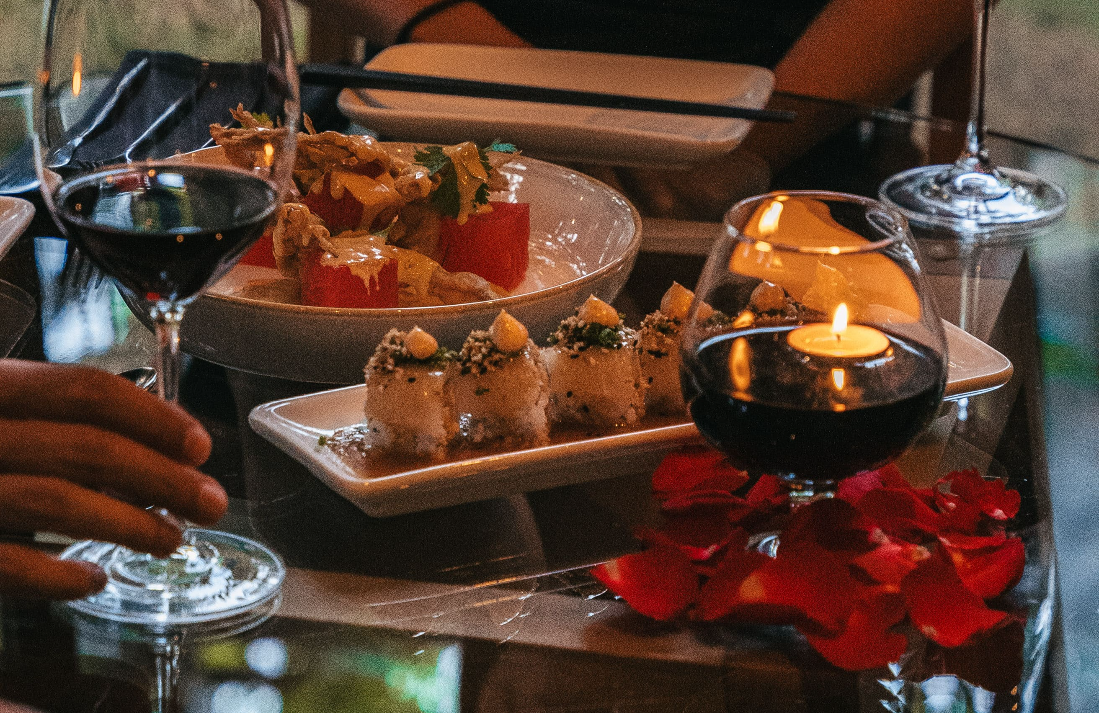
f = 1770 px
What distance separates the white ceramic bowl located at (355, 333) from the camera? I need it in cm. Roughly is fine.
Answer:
68 cm
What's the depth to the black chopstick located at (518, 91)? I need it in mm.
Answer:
906 mm
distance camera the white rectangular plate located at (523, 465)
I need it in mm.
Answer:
616 mm
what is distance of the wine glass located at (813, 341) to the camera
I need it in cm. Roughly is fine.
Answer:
58 cm
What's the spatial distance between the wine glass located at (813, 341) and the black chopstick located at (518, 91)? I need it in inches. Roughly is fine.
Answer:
15 in
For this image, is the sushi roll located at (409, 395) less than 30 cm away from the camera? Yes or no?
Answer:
no
